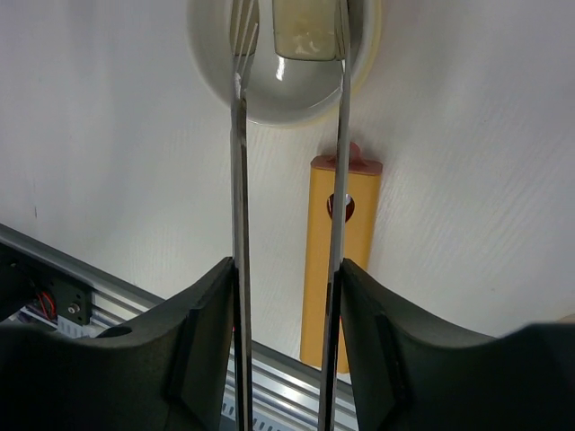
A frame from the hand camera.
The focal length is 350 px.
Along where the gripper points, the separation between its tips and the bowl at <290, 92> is 0.16 m.
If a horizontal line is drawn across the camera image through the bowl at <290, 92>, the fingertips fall below it.
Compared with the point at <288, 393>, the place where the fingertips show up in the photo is higher.
